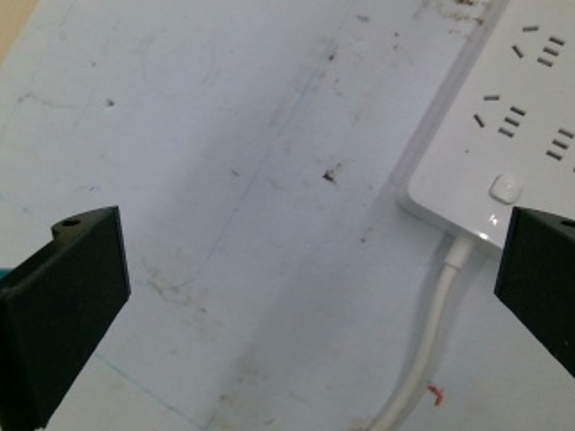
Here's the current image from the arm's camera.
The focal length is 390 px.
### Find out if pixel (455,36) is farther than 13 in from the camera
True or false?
false

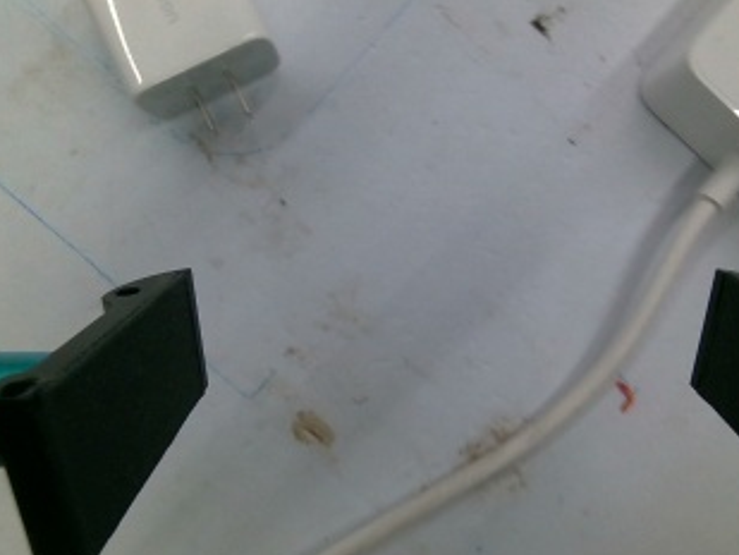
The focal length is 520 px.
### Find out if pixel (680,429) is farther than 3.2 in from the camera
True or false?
true

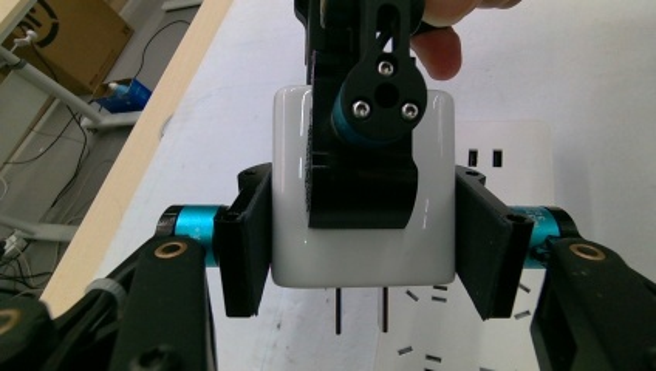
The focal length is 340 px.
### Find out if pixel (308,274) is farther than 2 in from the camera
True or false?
true

